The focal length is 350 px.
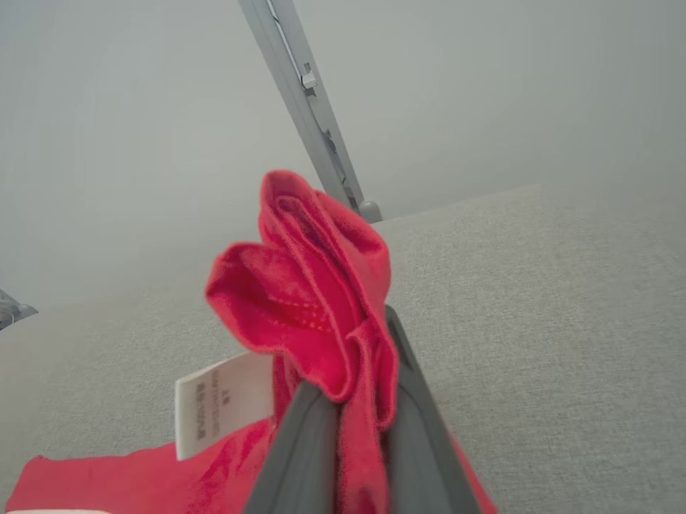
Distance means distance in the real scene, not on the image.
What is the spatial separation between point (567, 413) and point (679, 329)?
0.300 feet

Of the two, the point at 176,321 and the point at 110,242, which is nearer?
the point at 176,321

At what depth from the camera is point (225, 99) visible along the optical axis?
0.603 m

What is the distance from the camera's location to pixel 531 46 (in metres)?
0.517

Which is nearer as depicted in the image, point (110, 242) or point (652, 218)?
point (652, 218)

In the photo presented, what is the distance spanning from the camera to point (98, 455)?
272 millimetres

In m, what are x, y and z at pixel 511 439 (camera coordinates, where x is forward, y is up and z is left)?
(0.182, -0.101, -0.093)

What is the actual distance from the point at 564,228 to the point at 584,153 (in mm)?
406

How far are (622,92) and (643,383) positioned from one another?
21.64 inches

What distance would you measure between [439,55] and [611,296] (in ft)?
1.483

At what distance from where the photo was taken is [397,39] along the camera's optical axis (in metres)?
0.533

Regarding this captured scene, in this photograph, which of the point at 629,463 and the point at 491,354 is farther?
the point at 491,354

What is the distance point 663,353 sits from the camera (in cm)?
18.9

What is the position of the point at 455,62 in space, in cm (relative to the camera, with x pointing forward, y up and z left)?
(54.2, 29.2, -17.0)

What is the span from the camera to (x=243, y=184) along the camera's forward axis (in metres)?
0.690

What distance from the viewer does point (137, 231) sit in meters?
0.779

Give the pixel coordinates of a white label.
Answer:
(220, 399)

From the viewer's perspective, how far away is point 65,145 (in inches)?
26.45

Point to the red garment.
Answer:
(316, 299)
